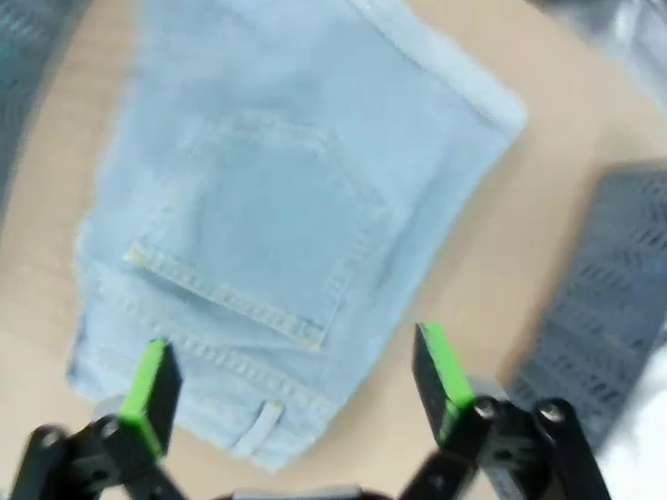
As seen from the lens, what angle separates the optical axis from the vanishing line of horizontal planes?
78 degrees

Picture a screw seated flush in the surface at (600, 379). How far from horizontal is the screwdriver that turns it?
5 degrees

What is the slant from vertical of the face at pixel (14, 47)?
4 degrees

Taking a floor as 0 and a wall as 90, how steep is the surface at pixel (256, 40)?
18 degrees

